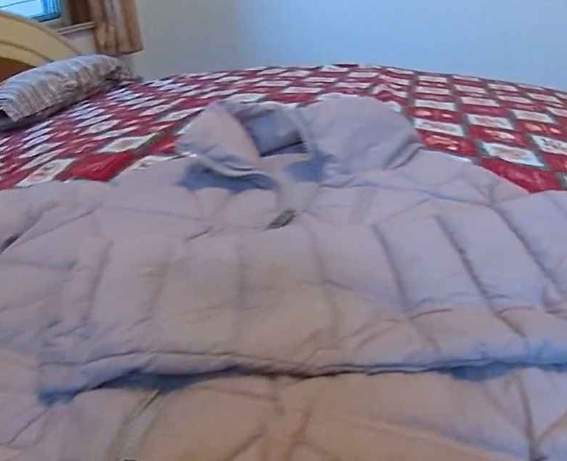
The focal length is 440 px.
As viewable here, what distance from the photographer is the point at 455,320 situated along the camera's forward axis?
203mm

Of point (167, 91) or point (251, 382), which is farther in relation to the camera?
point (167, 91)

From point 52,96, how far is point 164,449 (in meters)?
1.40

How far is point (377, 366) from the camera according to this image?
7.30 inches

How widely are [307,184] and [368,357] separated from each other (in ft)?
0.80

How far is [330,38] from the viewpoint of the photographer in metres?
2.02

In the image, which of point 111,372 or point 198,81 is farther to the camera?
point 198,81

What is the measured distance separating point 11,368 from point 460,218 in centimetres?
30.1

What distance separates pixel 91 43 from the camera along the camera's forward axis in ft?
6.04

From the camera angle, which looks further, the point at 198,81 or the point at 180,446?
the point at 198,81

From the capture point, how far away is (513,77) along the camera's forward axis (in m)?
1.85

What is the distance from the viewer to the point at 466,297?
0.737ft

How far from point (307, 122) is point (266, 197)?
3.53 inches

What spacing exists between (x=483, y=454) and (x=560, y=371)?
65 mm

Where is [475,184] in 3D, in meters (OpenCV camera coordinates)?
(0.173, -0.050, 0.382)

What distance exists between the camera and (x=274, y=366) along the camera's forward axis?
0.19m

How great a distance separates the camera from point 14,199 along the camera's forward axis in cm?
37.9

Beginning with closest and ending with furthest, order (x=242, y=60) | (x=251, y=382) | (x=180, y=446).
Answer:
(x=180, y=446)
(x=251, y=382)
(x=242, y=60)

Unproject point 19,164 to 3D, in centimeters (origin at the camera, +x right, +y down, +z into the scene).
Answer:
(-50.5, -15.8, 74.9)

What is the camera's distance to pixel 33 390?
19.6 cm

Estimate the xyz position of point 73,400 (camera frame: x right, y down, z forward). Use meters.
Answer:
(-0.105, 0.077, 0.189)

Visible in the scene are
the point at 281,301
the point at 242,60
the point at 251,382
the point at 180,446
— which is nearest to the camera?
the point at 180,446

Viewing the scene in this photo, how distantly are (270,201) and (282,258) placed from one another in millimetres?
123
